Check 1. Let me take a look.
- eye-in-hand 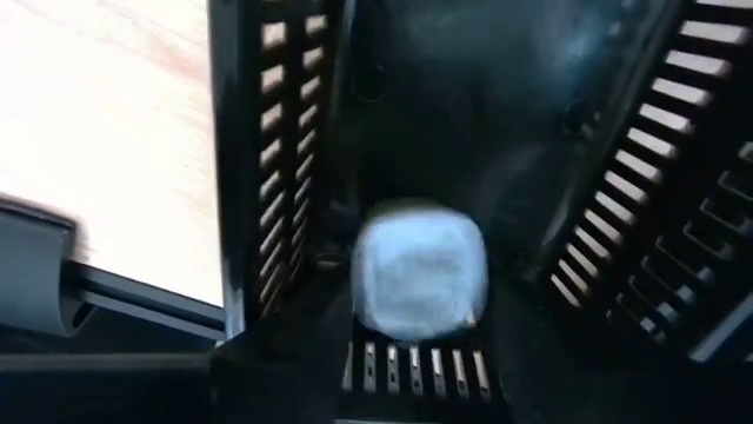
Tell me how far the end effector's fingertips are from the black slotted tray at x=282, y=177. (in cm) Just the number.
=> 4.7
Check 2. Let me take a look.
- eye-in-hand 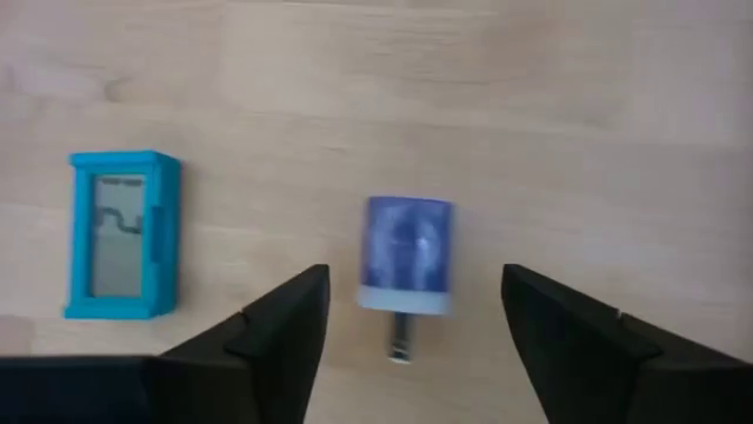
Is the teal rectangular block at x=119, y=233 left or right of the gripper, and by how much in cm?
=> 11.1 left
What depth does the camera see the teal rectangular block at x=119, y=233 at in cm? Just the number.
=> 14.5
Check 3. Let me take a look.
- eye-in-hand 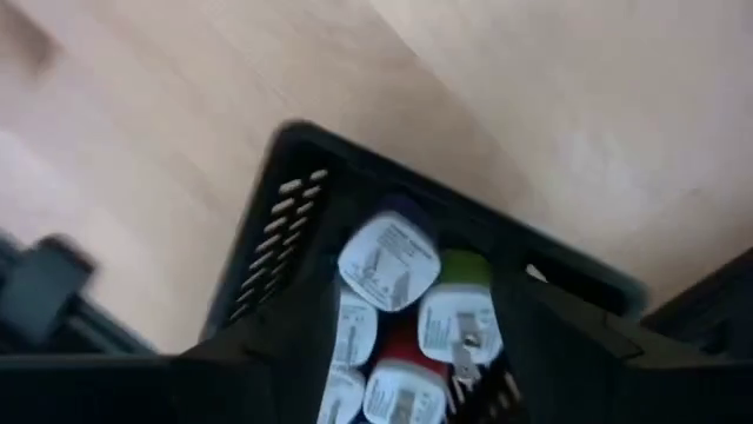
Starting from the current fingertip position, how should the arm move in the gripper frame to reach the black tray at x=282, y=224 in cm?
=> 4.2 left / 0.9 up / 2.1 forward
